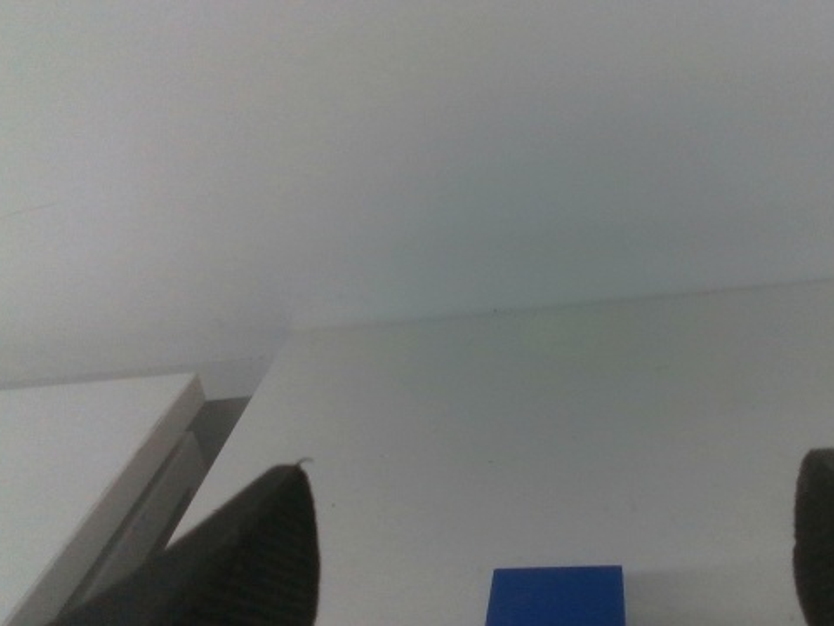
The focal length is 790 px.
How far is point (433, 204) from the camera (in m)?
0.606
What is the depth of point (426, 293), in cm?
63.9
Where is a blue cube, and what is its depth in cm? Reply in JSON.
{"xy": [542, 597], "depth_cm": 29.2}
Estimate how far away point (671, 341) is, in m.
0.576
